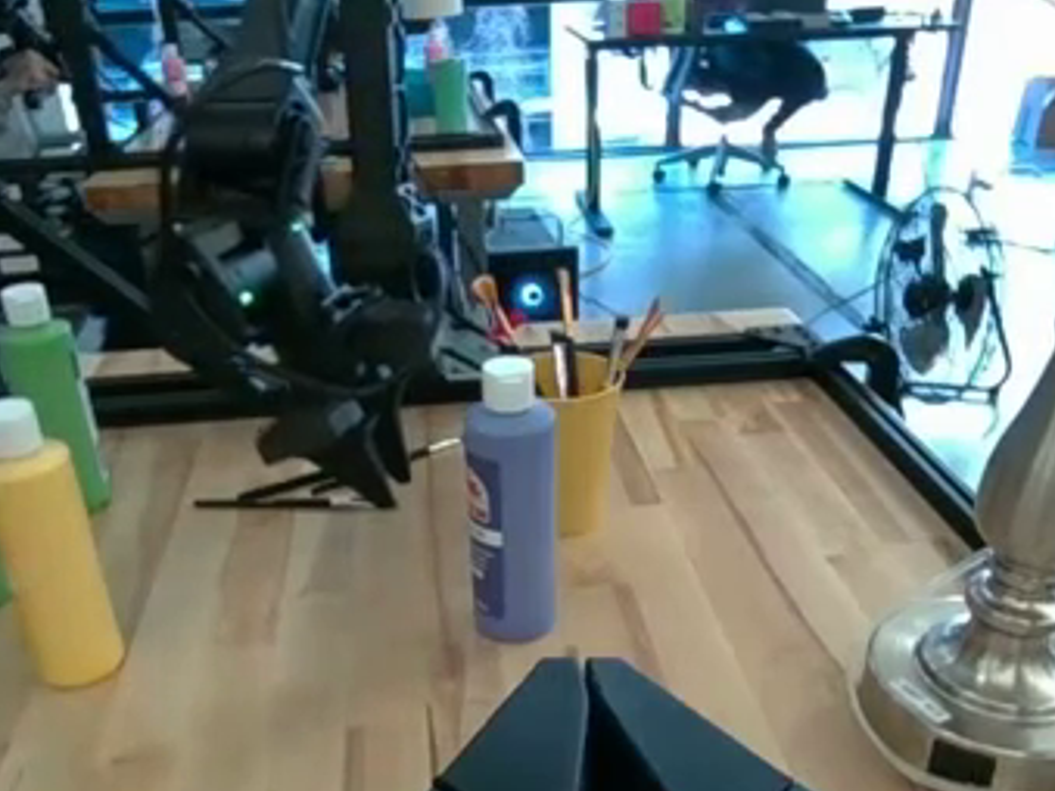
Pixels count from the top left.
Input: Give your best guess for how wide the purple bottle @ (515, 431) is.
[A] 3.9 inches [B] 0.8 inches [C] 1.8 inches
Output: C
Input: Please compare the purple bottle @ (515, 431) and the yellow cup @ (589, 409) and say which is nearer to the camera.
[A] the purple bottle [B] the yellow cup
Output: A
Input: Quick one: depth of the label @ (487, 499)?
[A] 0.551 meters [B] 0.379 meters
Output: A
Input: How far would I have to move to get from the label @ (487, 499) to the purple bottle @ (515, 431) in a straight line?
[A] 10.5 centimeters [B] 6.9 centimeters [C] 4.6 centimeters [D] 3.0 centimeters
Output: C
